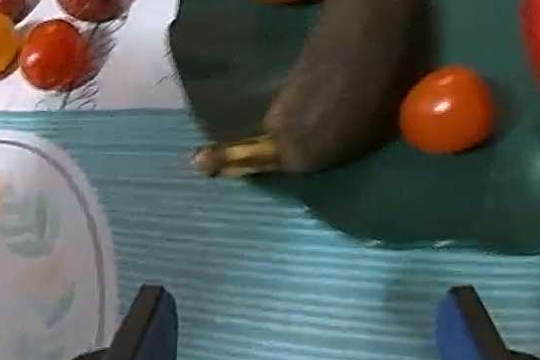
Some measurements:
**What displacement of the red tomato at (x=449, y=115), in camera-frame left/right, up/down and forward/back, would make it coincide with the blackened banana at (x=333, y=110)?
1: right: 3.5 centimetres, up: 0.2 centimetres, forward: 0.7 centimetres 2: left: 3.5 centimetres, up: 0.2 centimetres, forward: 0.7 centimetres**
2

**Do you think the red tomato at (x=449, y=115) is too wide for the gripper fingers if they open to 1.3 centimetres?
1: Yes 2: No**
1

